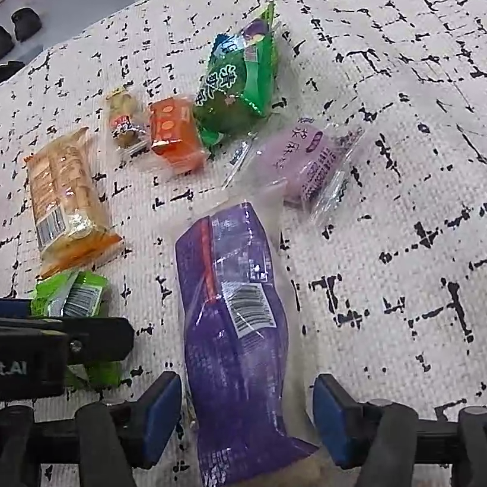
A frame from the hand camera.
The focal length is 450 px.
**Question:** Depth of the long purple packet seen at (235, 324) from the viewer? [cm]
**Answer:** 13.5 centimeters.

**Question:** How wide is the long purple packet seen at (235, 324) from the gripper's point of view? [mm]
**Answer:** 34 millimeters.

